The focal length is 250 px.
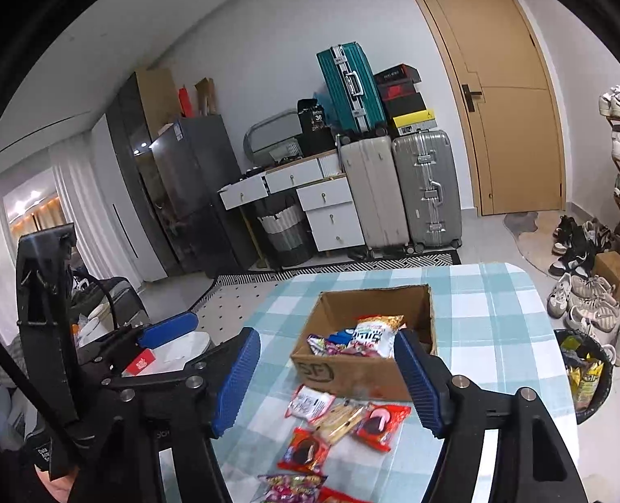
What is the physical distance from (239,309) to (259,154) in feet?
4.214

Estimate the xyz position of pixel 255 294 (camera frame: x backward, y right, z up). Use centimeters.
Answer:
(-177.2, -40.0, -30.7)

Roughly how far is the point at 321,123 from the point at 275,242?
94.5cm

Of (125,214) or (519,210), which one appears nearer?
(519,210)

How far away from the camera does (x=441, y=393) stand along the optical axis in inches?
2.61

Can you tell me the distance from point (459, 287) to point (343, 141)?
3.937 ft

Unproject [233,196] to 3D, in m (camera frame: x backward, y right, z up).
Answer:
(-1.796, -0.578, 0.419)

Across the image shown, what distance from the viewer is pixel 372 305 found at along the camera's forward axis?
0.412 m

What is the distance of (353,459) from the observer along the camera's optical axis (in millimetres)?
234

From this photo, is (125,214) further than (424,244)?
Yes

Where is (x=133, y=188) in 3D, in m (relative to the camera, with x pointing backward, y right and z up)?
(-2.321, -2.067, 0.772)

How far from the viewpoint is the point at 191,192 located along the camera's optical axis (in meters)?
1.930

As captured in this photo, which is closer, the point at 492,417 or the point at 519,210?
the point at 492,417

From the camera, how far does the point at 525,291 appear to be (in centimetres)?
36.7

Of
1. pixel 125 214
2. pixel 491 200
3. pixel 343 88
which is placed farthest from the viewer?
pixel 125 214

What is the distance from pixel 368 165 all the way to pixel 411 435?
1.383m

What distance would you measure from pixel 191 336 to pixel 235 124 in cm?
189.1

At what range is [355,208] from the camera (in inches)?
61.82

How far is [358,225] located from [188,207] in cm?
147.9

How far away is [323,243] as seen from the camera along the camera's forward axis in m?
1.800

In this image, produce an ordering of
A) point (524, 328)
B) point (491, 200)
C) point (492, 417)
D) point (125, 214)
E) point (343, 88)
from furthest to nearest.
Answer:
point (125, 214), point (491, 200), point (343, 88), point (524, 328), point (492, 417)

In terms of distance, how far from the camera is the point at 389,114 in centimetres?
129.9

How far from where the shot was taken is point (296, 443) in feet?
0.850
